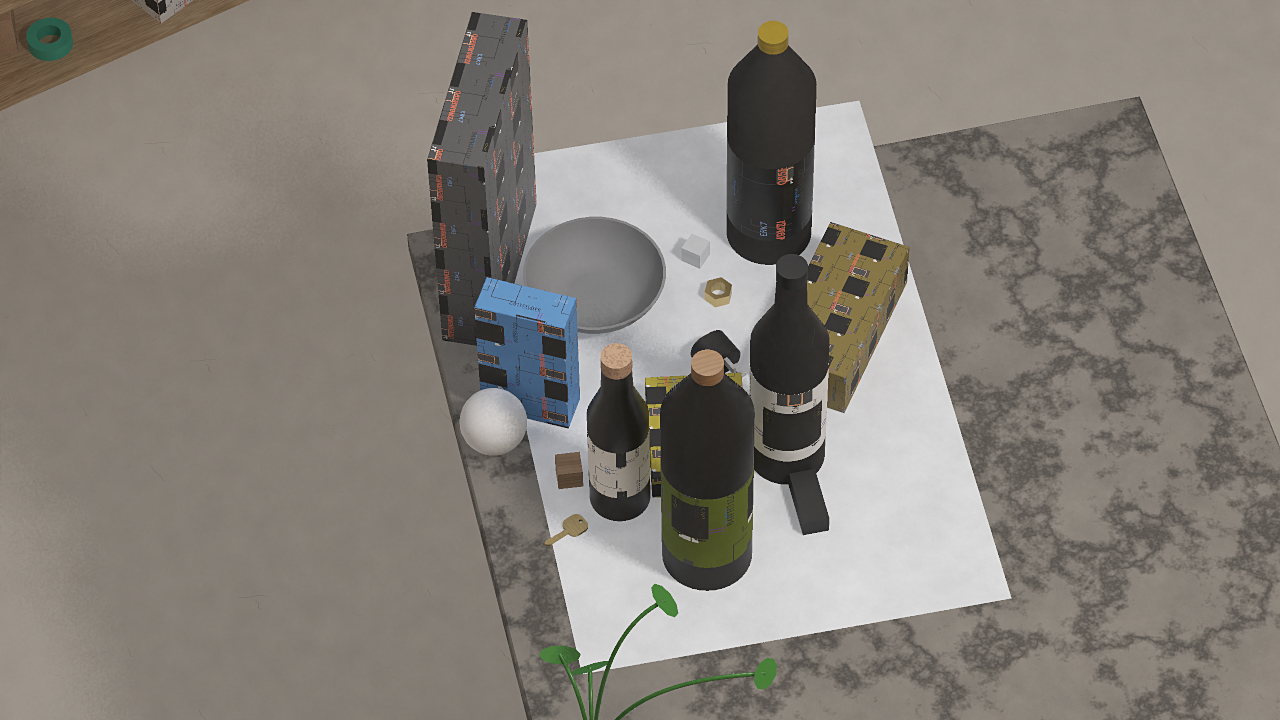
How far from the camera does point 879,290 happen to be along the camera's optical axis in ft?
13.45

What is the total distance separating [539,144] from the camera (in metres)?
5.25

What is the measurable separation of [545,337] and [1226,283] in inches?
55.29

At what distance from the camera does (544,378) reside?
4.02 metres

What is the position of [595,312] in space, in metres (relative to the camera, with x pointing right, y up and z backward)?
(-0.045, 0.048, -4.157)

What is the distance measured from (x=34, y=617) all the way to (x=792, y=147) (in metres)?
1.27

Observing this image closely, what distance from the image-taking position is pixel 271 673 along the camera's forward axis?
477.3 centimetres

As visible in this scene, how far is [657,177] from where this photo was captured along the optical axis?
4267mm

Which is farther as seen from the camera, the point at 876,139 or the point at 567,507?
the point at 876,139

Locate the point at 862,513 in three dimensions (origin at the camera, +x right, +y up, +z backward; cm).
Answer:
(21.8, -15.0, -401.1)

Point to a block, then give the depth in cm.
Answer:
(569, 470), 401.5 cm

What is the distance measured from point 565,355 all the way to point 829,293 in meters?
0.29

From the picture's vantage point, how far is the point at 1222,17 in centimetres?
536.1

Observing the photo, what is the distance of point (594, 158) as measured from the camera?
4283 mm

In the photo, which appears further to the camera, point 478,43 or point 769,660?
point 478,43

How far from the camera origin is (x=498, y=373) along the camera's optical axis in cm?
403.5

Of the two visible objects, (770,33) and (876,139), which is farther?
(876,139)

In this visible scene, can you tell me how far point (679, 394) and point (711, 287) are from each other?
0.41 m
